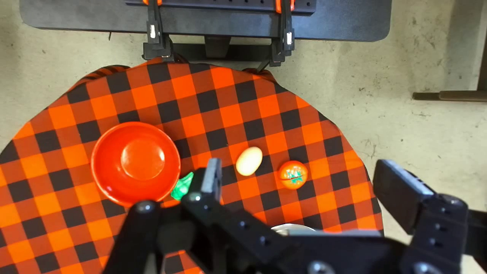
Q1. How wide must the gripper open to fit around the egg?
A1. 44 mm

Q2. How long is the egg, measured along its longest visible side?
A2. 66 mm

